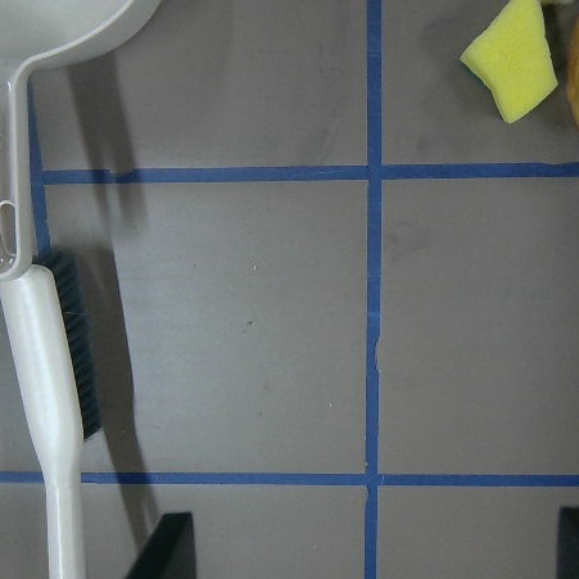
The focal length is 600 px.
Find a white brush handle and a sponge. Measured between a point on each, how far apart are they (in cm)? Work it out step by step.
White brush handle: at (28, 295), depth ≈ 38.7 cm
Sponge: at (509, 57), depth ≈ 37.0 cm
Offset across the image ≈ 34.1 cm
Depth offset = 38.7 − 37.0 = 1.7 cm
Straight-line distance = √(offset across the image² + depth offset²) = √(34.1² + 1.7²) = 34.1 cm
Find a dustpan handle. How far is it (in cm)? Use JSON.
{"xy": [0, 173], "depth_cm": 35.6}
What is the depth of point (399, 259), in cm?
43.1
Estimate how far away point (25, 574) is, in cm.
50.0
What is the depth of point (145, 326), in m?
0.449
